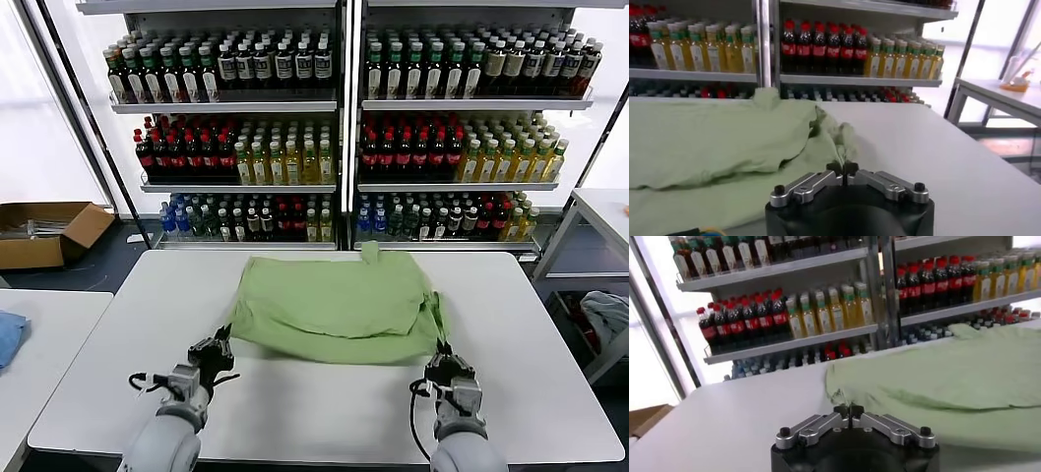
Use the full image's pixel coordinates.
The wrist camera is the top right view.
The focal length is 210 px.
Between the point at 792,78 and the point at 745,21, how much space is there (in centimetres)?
53.1

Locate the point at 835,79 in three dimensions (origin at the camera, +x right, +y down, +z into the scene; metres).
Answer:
(-0.008, -0.207, 1.065)

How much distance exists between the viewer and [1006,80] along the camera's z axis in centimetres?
92.6

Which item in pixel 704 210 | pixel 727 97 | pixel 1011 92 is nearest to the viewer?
pixel 704 210

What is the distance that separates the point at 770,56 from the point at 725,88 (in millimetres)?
410

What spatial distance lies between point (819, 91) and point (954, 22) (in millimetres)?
1208

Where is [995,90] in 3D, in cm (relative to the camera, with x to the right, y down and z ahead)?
(64.1, -12.2, 86.1)

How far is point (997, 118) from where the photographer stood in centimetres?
223.5

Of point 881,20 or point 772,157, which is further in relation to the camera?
point 881,20

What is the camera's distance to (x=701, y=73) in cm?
94.7

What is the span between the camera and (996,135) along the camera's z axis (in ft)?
7.23

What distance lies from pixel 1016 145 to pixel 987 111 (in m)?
0.40

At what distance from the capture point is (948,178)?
12.86 inches

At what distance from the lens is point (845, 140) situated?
1.151 feet

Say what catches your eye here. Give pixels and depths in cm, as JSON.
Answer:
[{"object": "shirt", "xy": [713, 141], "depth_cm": 35.8}]

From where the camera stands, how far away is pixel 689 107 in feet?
1.49

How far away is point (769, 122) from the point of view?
1.426ft

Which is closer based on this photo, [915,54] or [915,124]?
[915,124]
